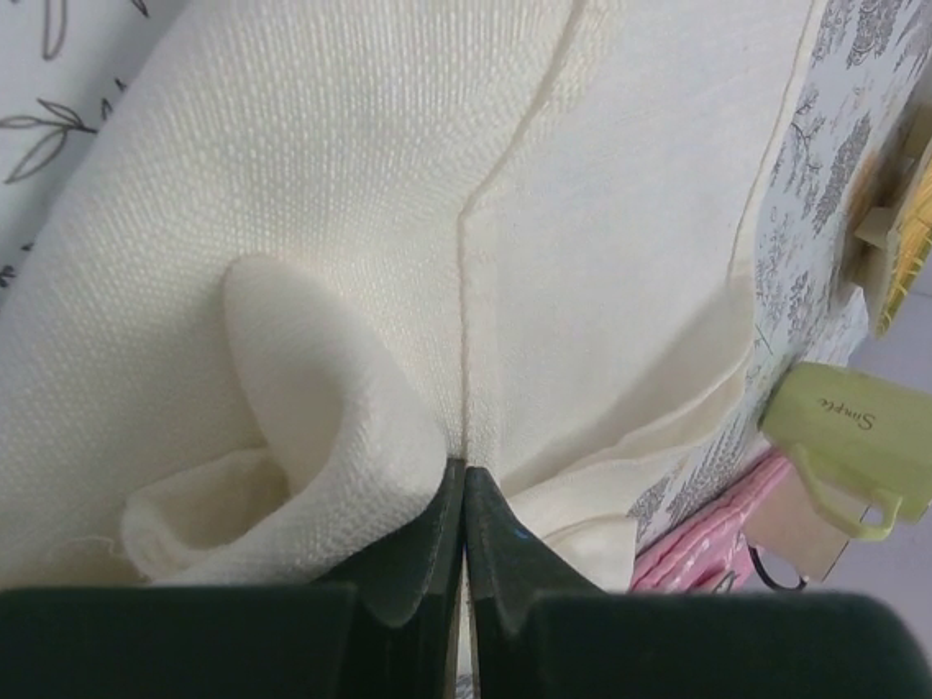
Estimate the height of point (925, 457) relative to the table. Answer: 0.098m
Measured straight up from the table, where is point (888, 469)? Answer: 0.085m
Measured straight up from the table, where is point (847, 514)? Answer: 0.077m
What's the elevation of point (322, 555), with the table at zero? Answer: 0.024m
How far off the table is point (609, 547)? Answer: 0.015m
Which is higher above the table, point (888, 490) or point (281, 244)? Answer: Point (888, 490)
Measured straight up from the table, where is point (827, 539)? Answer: 0.074m
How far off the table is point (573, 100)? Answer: 0.000m
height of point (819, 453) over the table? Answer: 0.045m
